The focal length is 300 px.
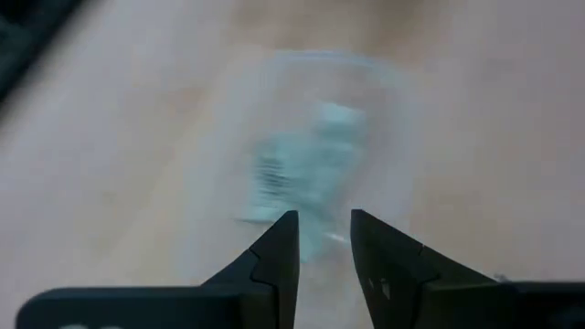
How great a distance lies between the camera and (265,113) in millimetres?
223

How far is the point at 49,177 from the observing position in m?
0.25

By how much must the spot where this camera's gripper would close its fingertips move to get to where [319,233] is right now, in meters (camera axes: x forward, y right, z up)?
(0.068, 0.005, -0.020)

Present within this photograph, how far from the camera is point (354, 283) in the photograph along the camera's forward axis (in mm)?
168

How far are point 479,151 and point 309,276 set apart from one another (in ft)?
0.42

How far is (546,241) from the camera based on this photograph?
15.4cm

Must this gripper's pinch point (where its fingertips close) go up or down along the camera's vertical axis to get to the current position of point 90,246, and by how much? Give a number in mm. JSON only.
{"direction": "down", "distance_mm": 40}

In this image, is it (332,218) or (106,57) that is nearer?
(332,218)

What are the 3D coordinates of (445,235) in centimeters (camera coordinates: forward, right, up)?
(16.6, 8.5, -3.8)

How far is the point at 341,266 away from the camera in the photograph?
6.79 inches

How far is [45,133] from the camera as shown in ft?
0.89

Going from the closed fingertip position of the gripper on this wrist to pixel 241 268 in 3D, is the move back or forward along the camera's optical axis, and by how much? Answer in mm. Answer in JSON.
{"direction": "back", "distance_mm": 45}

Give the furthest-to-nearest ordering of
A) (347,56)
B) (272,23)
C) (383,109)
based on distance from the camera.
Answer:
(272,23) → (347,56) → (383,109)

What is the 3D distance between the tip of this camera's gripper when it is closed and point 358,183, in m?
0.08

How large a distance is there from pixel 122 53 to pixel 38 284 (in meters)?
0.21

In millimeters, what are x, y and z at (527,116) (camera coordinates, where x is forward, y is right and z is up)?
(179, 142, 31)

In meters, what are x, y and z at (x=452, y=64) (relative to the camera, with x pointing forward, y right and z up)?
(0.202, 0.108, 0.071)

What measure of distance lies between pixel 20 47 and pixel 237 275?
0.38 meters

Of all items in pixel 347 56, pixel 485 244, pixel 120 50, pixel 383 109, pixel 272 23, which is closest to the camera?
pixel 485 244

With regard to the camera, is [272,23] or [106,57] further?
[106,57]

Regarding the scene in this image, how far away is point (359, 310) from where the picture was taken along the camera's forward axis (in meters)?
0.16

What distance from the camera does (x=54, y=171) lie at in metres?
0.25

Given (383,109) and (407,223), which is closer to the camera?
(407,223)

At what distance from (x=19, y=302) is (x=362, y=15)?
33.8 centimetres

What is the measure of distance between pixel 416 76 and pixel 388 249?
0.550ft

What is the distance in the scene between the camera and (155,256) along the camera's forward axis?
0.20 metres

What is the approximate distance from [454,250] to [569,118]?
4.16 inches
